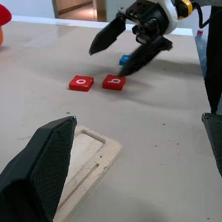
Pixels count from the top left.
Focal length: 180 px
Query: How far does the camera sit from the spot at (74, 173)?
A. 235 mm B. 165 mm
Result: B
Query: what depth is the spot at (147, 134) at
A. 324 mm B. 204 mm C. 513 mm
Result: B
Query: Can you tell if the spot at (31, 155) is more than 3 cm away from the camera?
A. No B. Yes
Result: B
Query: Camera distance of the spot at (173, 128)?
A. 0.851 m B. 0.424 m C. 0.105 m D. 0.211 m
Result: D
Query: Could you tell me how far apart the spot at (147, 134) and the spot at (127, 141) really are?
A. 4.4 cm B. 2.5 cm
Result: B
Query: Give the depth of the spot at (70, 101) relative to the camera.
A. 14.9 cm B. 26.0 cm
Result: B
